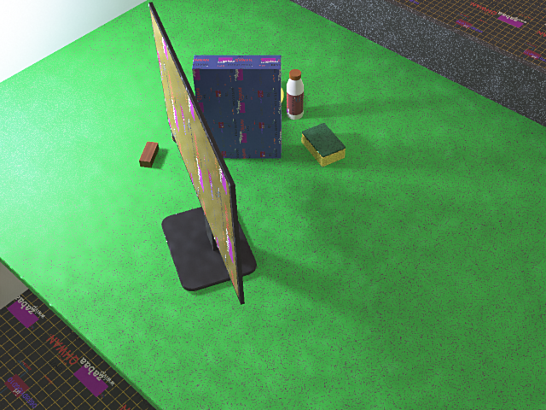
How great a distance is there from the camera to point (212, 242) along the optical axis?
5.125 feet

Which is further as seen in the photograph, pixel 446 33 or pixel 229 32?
pixel 229 32

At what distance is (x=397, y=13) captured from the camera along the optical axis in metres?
1.964

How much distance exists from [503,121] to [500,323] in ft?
2.047

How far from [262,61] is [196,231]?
1.348 feet

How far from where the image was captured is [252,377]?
138.4 cm

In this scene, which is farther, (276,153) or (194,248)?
(276,153)

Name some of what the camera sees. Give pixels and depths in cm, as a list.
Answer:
- box (241, 102): 164.4 cm
- block (148, 155): 176.3 cm

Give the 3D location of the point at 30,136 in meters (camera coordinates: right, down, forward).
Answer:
(-0.630, -0.178, 1.845)

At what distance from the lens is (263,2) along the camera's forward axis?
2.233 metres

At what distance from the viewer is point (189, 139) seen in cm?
137.7

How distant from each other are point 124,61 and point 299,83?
56.4 centimetres

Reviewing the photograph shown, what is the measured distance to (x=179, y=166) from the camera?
1.764 meters

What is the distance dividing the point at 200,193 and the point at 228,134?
321 mm

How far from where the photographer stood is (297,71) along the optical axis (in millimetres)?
1789

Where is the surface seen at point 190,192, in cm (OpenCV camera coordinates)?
(-19.8, -3.0, 170.7)

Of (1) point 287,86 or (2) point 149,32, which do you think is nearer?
(1) point 287,86

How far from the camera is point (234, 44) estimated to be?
209.2cm
